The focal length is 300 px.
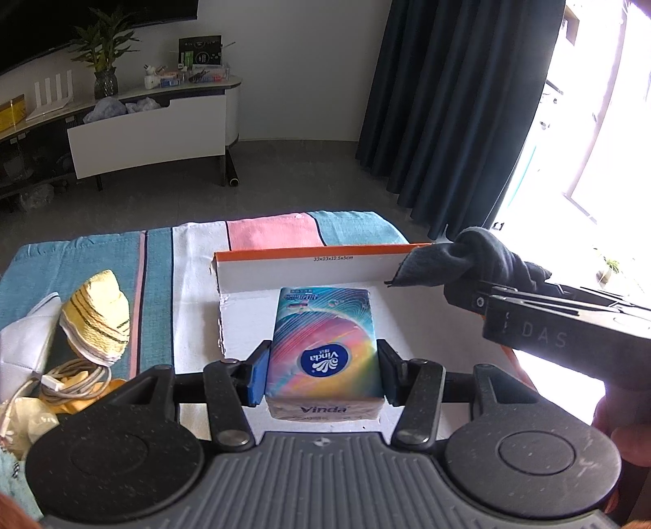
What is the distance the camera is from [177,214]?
99.6cm

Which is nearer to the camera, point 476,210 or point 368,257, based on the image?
point 368,257

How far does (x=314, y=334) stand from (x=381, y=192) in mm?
1325

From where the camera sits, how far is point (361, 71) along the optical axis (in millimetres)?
1296

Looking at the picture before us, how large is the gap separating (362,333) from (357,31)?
1596 millimetres

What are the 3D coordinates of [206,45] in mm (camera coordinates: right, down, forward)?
(-459, -834, 787)

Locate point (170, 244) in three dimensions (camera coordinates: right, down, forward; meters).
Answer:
(-0.169, -0.033, 0.281)

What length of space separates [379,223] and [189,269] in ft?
0.855

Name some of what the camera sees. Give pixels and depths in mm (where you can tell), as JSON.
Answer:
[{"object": "colourful Vinda tissue pack", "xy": [324, 346], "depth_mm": 118}, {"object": "yellow striped knit hat", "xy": [98, 322], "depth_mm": 157}, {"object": "cloth", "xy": [468, 256]}, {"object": "orange-rimmed white box", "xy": [309, 265], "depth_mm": 249}, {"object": "coiled white cable", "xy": [75, 379]}]

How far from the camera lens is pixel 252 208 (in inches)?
43.39

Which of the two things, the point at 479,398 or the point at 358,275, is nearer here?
the point at 479,398

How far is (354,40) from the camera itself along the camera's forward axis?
1163 mm

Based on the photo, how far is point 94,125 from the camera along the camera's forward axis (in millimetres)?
606

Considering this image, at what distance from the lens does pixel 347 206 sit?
1204mm

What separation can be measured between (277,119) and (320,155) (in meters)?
0.309

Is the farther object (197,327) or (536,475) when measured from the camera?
(197,327)

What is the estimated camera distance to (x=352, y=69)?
50.35 inches

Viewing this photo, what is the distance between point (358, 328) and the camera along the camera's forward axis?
0.124m
